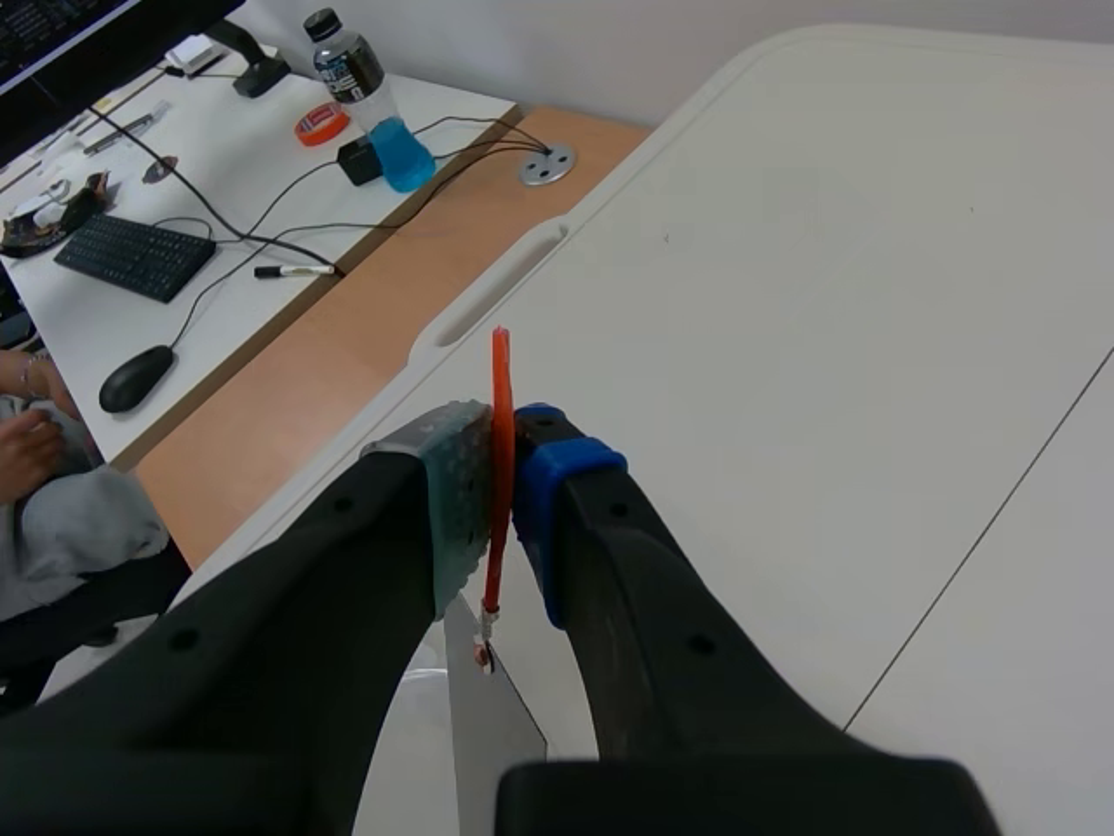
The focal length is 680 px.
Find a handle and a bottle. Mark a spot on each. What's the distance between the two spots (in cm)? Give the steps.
Handle: at (540, 242), depth ≈ 41.5 cm
Bottle: at (345, 61), depth ≈ 77.0 cm
Difference across the image ≈ 38.0 cm
Depth difference = 77.0 - 41.5 = 35.5 cm
Total distance = √(difference across the image² + depth difference²) = √(38.0² + 35.5²) = 52.0 cm
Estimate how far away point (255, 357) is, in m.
0.846
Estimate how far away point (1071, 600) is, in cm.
20.9
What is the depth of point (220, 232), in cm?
102.1
